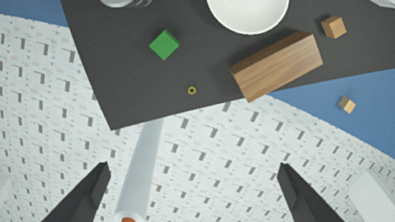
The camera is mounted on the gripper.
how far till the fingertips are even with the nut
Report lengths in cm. 29.1
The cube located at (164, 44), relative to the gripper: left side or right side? left
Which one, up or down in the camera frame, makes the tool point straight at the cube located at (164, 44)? up
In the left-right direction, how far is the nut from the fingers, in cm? 0.8 to the left
